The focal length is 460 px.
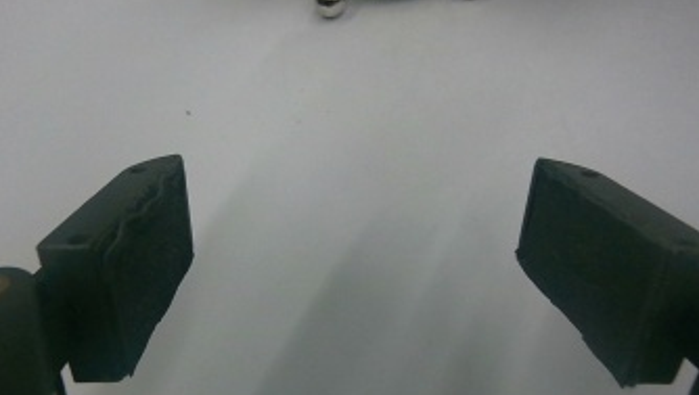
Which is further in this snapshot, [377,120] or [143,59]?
[143,59]

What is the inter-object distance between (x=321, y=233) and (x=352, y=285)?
0.065 ft

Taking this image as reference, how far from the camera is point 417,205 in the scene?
14.2 centimetres

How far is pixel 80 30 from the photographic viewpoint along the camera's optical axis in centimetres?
21.0

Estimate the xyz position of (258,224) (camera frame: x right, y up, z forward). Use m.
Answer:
(-0.030, -0.009, 0.146)

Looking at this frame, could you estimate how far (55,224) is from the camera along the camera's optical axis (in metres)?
0.156

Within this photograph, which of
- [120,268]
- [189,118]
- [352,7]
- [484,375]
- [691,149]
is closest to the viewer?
[120,268]

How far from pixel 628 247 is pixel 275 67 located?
142 mm

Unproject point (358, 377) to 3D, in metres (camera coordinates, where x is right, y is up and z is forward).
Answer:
(0.002, -0.047, 0.119)

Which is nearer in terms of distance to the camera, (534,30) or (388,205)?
(388,205)

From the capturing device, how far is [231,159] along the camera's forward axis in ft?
0.526

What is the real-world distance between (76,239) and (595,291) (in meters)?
0.088

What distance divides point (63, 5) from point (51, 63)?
0.141 feet

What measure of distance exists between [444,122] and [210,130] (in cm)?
8.5

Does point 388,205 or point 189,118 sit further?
point 189,118

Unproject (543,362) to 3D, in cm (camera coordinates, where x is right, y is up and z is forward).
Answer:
(4.9, -4.2, 11.6)

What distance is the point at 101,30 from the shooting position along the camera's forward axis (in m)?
0.208

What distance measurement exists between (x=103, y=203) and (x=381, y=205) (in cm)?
8.5

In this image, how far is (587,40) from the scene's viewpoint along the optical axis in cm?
16.7

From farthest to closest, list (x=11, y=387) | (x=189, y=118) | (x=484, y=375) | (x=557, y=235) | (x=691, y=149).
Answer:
(x=189, y=118) → (x=691, y=149) → (x=484, y=375) → (x=557, y=235) → (x=11, y=387)

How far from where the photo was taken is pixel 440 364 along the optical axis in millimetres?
118

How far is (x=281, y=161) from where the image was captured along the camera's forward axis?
15.7 cm

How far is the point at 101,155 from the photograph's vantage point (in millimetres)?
169
